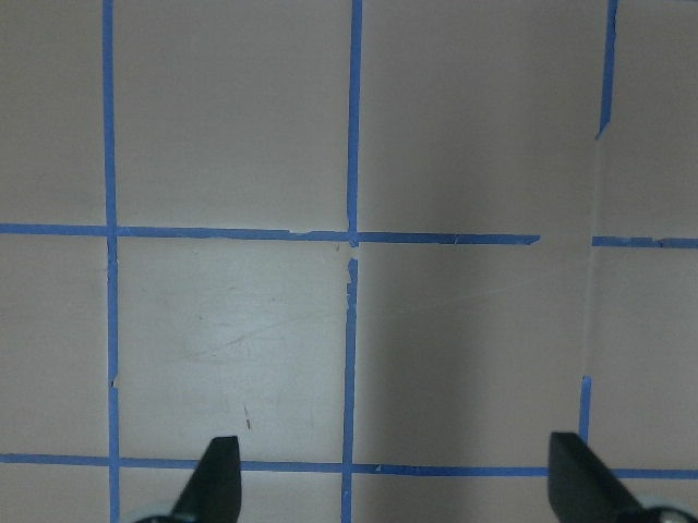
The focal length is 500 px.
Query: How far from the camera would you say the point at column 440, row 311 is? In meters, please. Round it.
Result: 0.50 m.
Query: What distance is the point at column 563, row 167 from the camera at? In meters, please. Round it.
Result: 0.49 m.
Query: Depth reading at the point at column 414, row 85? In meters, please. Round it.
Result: 0.48 m.
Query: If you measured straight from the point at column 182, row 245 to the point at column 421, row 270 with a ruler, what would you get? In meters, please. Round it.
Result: 0.24 m.
